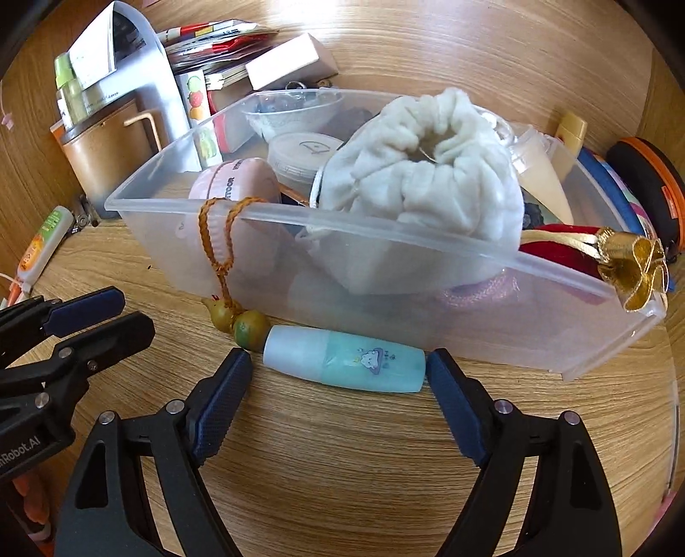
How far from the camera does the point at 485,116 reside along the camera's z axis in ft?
0.204

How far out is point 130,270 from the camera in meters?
0.154

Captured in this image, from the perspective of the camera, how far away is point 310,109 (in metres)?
0.179

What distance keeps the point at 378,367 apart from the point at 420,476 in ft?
0.177

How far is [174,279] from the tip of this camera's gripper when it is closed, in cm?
10.4

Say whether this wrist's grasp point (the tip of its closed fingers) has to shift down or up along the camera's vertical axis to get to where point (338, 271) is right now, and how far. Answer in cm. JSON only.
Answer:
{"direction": "up", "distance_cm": 4.1}

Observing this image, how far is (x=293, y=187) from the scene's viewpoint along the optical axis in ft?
0.497

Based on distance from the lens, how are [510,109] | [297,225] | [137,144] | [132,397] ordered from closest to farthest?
[297,225]
[132,397]
[137,144]
[510,109]

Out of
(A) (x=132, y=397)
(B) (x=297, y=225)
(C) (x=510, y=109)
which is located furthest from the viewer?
(C) (x=510, y=109)

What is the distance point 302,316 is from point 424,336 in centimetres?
5.6

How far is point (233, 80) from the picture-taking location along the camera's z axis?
7.01 inches

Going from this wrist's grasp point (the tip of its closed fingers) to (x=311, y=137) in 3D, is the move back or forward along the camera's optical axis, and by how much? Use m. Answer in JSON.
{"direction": "forward", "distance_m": 0.042}

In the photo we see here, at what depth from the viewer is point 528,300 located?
0.067 m

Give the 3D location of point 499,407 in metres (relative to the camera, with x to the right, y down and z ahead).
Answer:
(0.053, 0.040, 0.068)

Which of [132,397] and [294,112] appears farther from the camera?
[294,112]

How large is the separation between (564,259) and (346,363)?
9.3cm

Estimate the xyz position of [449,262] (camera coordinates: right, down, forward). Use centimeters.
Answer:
(2.9, -0.6, 6.4)

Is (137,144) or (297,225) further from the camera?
(137,144)

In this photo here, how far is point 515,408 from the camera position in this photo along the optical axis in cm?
6.6

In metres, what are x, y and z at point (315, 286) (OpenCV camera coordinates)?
(-0.008, 0.001, 0.094)

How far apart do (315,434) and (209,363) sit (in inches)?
2.47

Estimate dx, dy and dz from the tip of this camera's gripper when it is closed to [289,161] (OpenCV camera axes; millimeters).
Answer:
(-31, -111, 18)

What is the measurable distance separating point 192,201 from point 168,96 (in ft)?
0.665

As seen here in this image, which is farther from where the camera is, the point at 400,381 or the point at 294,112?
the point at 294,112

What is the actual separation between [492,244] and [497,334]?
0.162ft

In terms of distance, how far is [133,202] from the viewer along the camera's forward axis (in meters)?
0.081

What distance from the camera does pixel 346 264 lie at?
0.254ft
